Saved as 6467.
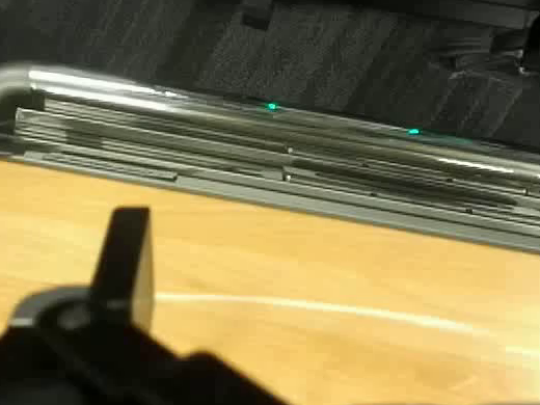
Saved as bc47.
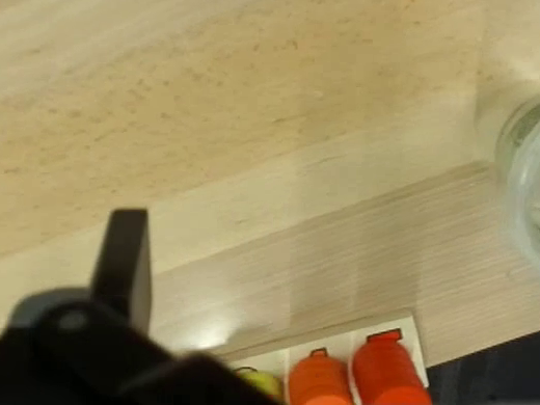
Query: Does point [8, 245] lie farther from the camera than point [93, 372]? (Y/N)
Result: Y
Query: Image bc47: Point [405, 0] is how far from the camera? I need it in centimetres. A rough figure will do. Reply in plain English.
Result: Roughly 41 centimeters.
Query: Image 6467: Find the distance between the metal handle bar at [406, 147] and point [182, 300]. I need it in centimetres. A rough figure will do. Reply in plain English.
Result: Estimated: 18 centimeters.
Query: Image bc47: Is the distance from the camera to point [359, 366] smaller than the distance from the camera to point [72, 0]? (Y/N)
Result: N
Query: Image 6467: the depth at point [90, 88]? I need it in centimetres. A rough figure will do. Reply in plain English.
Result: I'd say 50 centimeters.
